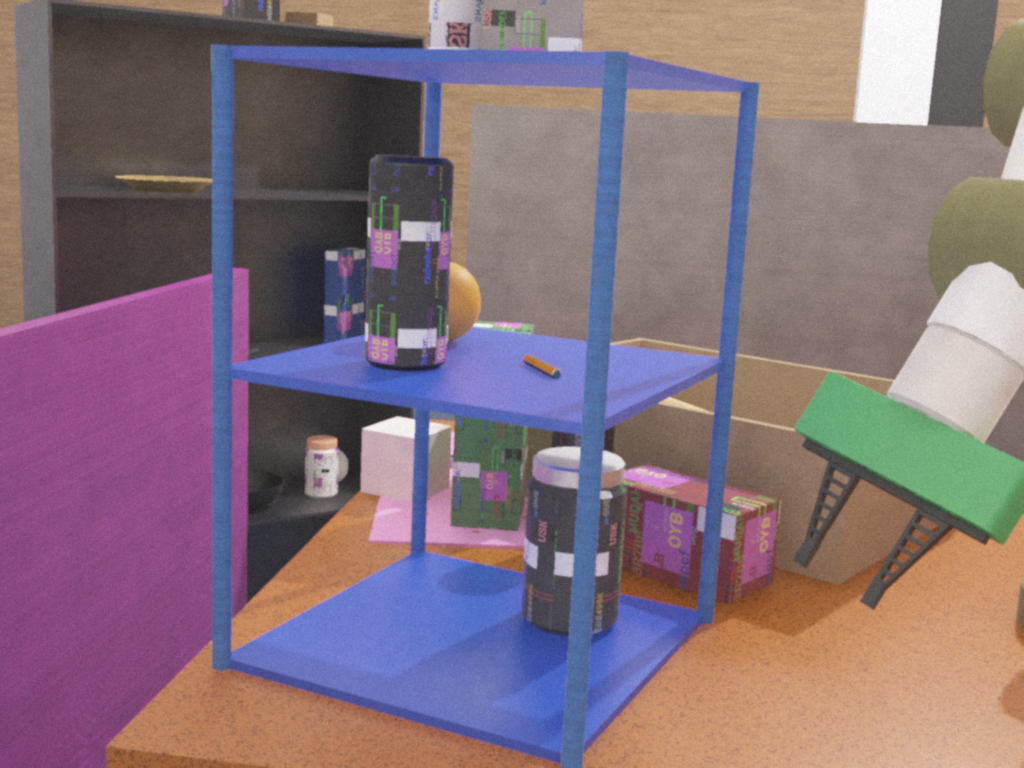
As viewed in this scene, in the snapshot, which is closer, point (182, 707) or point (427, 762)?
point (427, 762)

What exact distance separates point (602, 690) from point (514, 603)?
0.15 m

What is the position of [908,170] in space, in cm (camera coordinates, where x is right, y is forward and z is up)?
(52.9, 162.7, 28.5)

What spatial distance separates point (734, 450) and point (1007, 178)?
0.37m

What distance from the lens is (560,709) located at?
75.0 cm

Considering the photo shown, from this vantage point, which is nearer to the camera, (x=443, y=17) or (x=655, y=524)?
(x=443, y=17)

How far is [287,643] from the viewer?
32.52 inches

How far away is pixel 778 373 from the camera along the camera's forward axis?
4.380ft

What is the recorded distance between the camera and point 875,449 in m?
0.73

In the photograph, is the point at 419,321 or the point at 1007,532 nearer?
the point at 1007,532

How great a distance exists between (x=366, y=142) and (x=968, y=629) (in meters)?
1.66

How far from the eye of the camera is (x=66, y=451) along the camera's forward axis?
3.644 ft

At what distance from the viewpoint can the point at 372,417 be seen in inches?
93.77

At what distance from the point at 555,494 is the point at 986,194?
0.34 metres

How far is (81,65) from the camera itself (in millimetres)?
2008

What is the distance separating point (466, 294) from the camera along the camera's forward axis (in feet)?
2.83

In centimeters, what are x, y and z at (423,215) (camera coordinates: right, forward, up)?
(-5.5, 75.3, 10.4)

